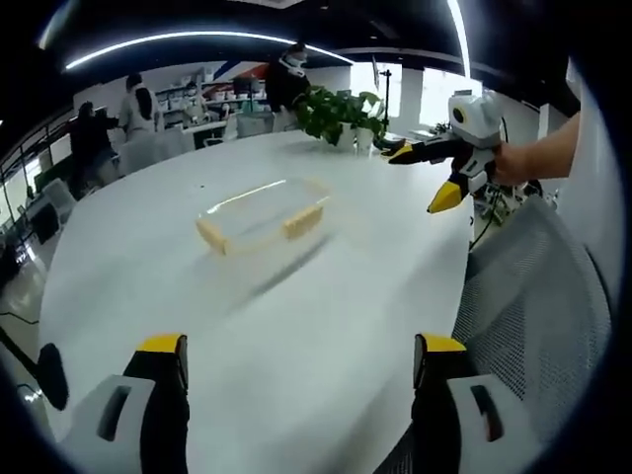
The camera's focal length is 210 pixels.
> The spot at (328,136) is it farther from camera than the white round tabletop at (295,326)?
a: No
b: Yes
b
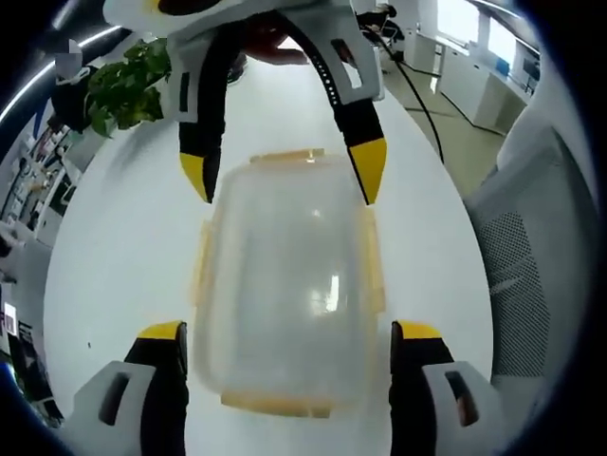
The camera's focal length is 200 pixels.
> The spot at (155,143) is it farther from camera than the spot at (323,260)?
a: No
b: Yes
b
